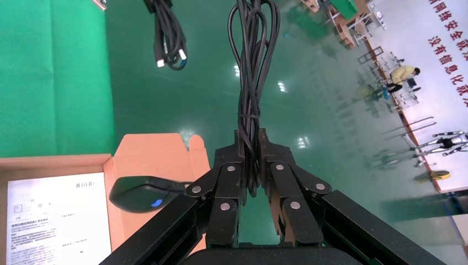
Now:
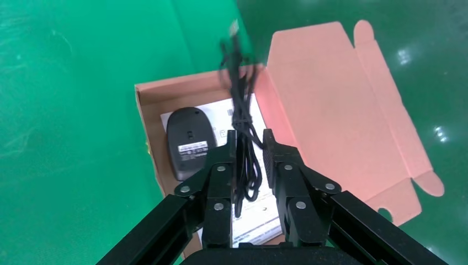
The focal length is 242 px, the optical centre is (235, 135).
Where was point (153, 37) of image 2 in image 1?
[26, 118]
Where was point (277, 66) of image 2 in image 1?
[121, 157]
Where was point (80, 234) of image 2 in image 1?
out of view
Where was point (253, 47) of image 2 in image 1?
[116, 137]
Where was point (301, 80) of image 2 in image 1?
[138, 169]
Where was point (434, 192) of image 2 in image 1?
hidden
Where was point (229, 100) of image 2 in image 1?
[80, 176]
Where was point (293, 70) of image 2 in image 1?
[134, 161]
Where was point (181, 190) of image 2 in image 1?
on the gripper
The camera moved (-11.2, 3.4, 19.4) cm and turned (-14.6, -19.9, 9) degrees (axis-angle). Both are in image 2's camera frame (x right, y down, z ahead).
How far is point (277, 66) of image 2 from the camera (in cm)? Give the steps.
In image 1: (121, 157)
Lens distortion: small
With the camera's turn undone = (121, 157) rotated by (14.6, 19.9, -9) degrees = (212, 105)
Parallax in x = 212 - 277 = -65 px
Pixels from centre = 212 - 235 = -23 px
Depth = (focal length * move right - pixels from centre * move ahead) / parallax = (242 * (-11.2) - (-23) * 19.4) / (-65) = (-2710.4 - (-446.2)) / (-65) = -2264.2 / (-65) = 34.8 cm
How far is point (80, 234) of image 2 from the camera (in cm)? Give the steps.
In image 1: out of view, so can't triangulate
Estimated depth ~ 26.2 cm
